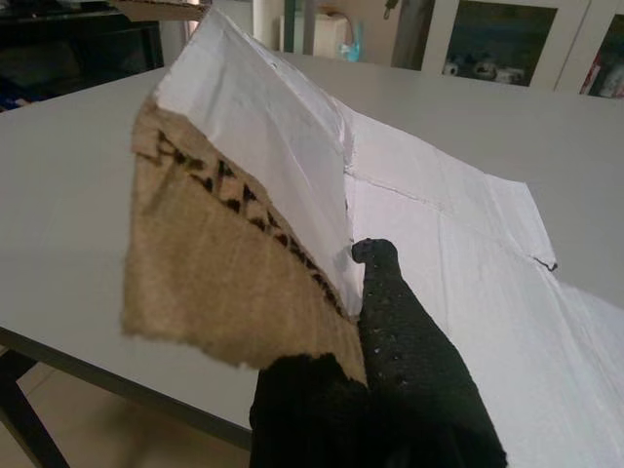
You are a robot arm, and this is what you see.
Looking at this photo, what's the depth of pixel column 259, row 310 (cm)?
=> Pixel column 259, row 310 sits about 6.3 cm away.
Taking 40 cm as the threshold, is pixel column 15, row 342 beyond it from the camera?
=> No
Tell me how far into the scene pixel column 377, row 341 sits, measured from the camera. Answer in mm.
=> Depth: 64 mm.
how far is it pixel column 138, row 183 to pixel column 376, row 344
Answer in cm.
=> Best guess: 4.4 cm.
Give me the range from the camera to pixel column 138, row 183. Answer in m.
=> Looks like 0.058 m.
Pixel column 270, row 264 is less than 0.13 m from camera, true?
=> Yes
